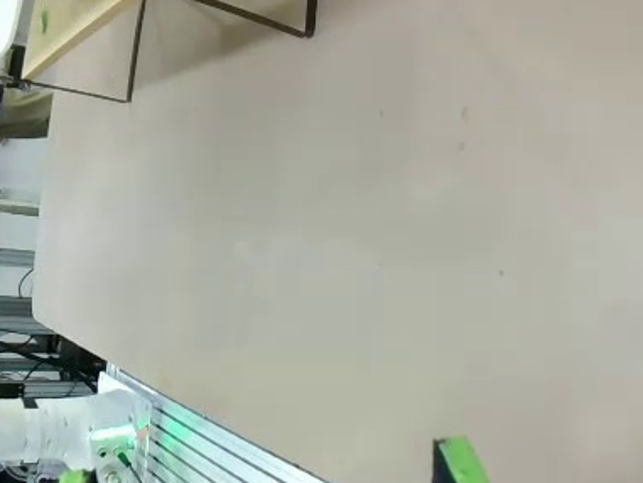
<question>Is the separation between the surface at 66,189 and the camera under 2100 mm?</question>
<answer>yes</answer>
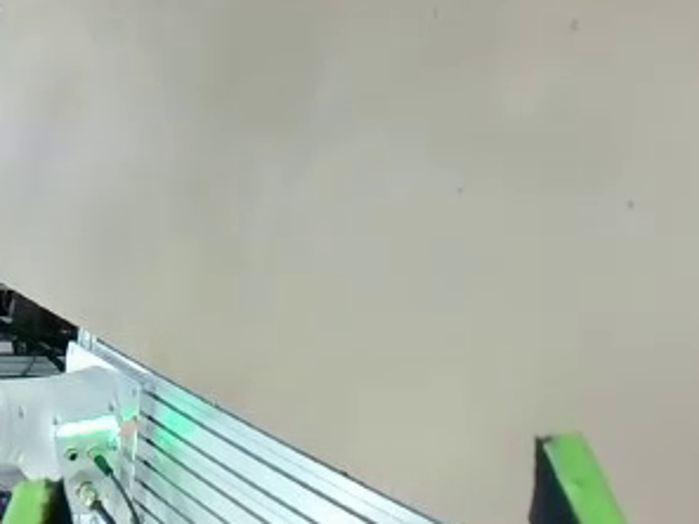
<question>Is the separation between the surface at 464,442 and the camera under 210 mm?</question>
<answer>no</answer>
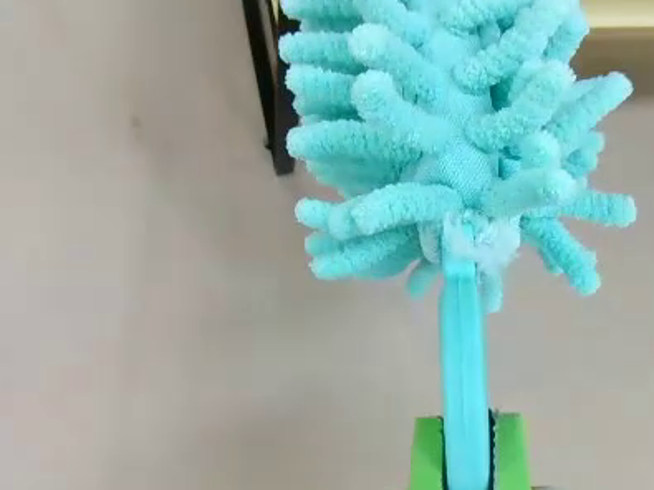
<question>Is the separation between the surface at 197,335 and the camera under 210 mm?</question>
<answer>no</answer>
